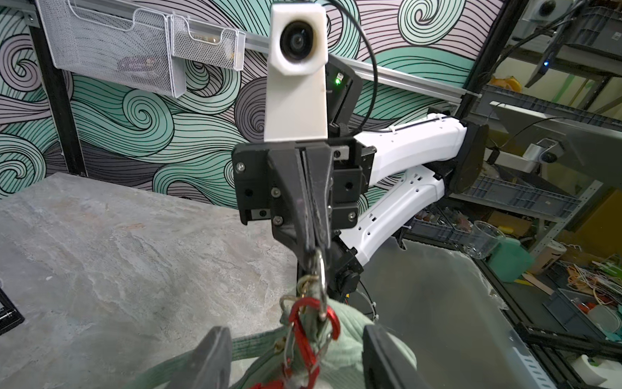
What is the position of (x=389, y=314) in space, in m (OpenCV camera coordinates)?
(0.168, 0.246, 0.530)

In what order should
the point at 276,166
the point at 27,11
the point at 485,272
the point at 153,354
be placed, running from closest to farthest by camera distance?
the point at 276,166, the point at 153,354, the point at 27,11, the point at 485,272

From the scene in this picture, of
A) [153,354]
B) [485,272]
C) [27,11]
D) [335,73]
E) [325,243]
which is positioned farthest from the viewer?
[485,272]

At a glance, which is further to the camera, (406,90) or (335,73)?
(406,90)

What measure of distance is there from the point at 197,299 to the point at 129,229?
0.258 meters

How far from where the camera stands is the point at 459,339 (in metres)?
0.524

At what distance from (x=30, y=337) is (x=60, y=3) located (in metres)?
0.583

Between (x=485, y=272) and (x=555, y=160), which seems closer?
(x=555, y=160)

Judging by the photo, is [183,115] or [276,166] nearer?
[276,166]

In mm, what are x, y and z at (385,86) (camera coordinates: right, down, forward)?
(183, -250, 617)

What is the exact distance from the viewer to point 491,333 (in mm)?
559

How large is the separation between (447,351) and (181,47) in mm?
796

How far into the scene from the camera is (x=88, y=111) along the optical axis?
2.092 ft

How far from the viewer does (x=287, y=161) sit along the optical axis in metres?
0.158

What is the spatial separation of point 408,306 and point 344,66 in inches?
20.32

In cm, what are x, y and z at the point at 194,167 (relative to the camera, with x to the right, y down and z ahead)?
(-35.9, -7.5, 71.5)

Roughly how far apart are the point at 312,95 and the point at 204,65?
1.815 ft

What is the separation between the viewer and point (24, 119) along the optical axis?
1.809 feet

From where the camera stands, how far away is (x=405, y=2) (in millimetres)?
534

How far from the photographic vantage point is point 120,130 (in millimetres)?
663

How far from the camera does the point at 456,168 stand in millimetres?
428

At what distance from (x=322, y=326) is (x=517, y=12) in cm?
70.8

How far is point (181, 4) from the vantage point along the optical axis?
1.751ft
